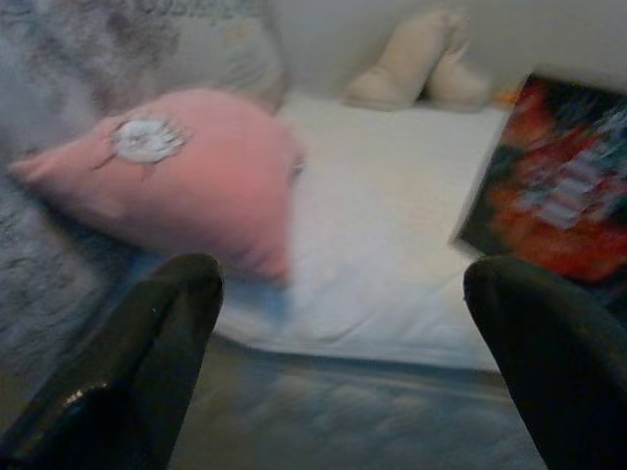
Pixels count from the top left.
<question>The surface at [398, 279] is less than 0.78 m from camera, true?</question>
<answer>Yep.</answer>
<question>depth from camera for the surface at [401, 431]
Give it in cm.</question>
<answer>47.7</answer>
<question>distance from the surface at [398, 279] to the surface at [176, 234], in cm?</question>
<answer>25.6</answer>
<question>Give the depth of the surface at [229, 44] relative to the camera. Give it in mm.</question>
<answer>874</answer>
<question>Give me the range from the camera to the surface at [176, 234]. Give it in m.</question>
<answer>0.415</answer>
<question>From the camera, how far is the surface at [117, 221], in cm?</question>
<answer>40.4</answer>
